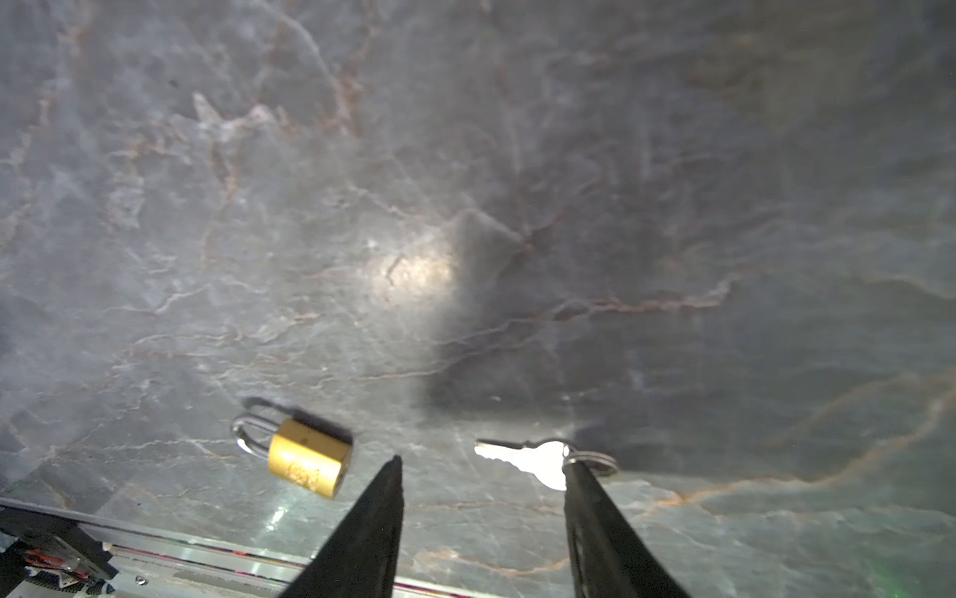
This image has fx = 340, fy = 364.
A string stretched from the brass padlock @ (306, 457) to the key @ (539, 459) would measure 8 cm.
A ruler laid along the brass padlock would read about 4 cm.
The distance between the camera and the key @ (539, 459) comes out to 10 cm.
